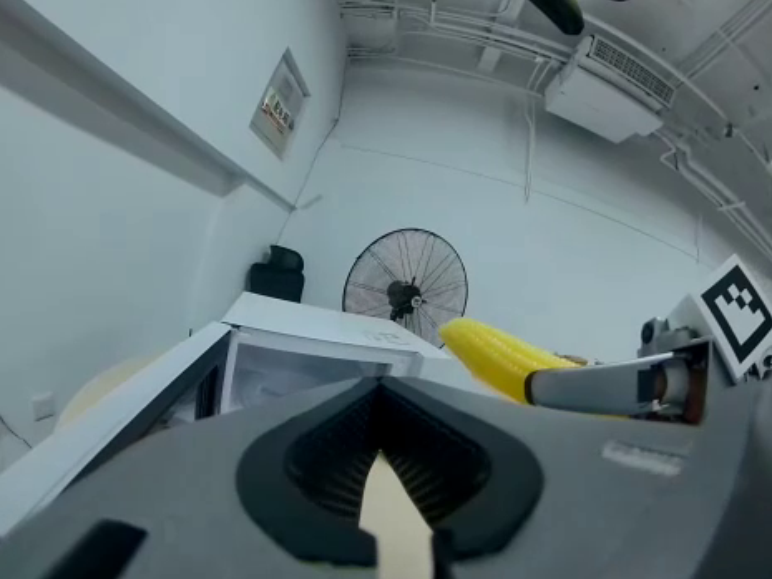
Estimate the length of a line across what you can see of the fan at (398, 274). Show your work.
Actual size ≈ 63.8 cm
Edges: (358, 259), (465, 301)
Apparent size = √((465 - 358)² + (301 - 259)²) = 115 px
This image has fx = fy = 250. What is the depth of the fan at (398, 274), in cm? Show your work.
Distance = focal length × actual size / apparent size = 250 × 63.8 / 115 = 138.7 cm
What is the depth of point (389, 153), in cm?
193.3
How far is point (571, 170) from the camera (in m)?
1.813
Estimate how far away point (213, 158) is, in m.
1.049
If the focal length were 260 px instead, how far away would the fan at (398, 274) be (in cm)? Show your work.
Distance = focal length × actual size / apparent size = 260 × 63.8 / 115 = 144.2 cm
